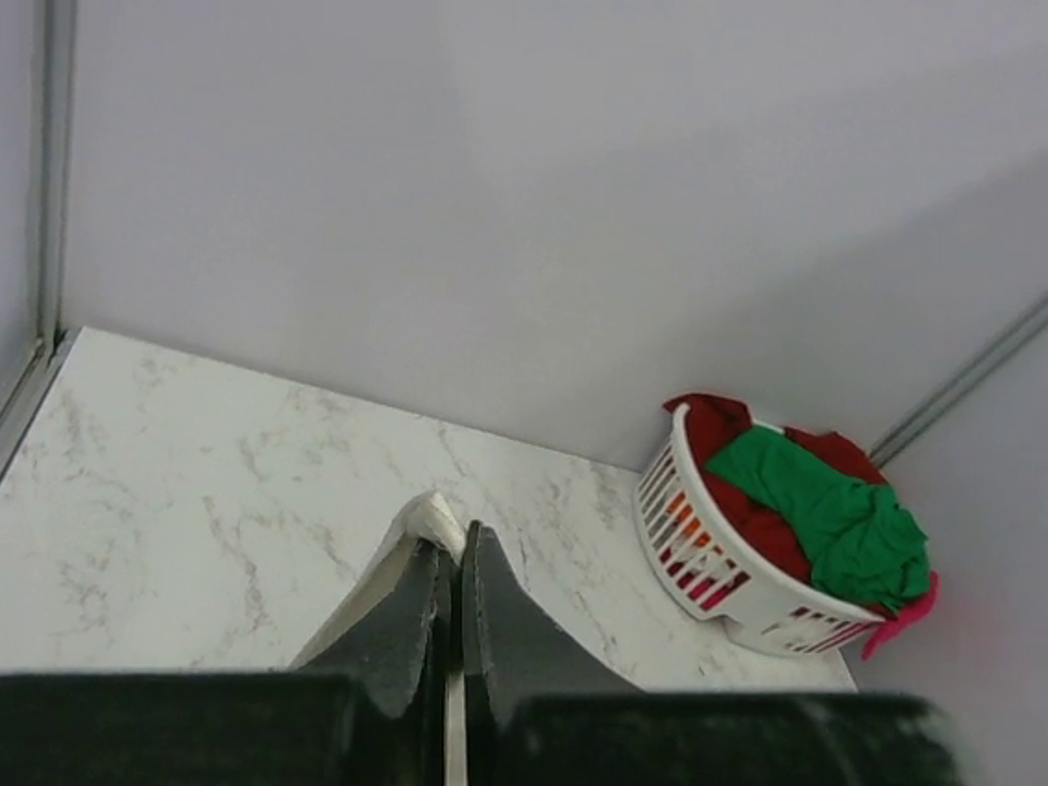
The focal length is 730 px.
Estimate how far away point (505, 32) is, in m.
0.699
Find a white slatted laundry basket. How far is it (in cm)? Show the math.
Pixel: (701, 559)
Opposite edges: (649, 468), (817, 652)
Apparent span = √((817 - 649)² + (652 - 468)²) = 249 px
True span ≈ 33.1 cm
Distance from the camera = focal length · true span / apparent span = 730 · 33.1 / 249 = 97.0 cm
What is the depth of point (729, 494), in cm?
99.5
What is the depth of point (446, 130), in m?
0.761
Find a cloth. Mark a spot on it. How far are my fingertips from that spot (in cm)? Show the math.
Where the fingertips would meet: pixel (458, 538), depth ≈ 14.9 cm
Cloth: pixel (860, 540), depth ≈ 91.2 cm
Forward = object depth - fingertip depth = 91.2 - 14.9 = 76.3 cm
Right of the fingertips ≈ 50.1 cm
Down from the fingertips ≈ 10.0 cm
Straight-line distance = √(forward² + right² + down²) = √(76.3² + 50.1² + 10.0²) = 91.8 cm
